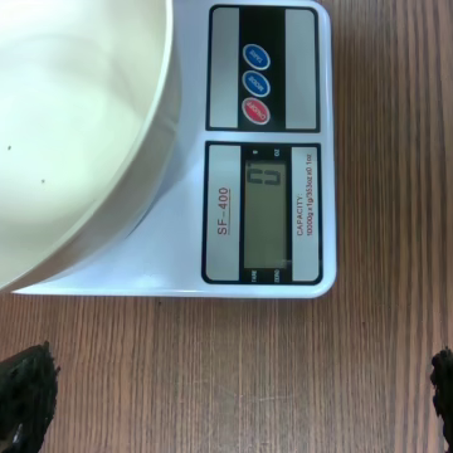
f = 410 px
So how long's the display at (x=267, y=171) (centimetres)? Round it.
Probably 5 centimetres.
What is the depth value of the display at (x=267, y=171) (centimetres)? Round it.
It's 20 centimetres away.
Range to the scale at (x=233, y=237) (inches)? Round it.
Its depth is about 8 inches.
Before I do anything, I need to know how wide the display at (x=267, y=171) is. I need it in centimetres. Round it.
That'd be about 2 centimetres.
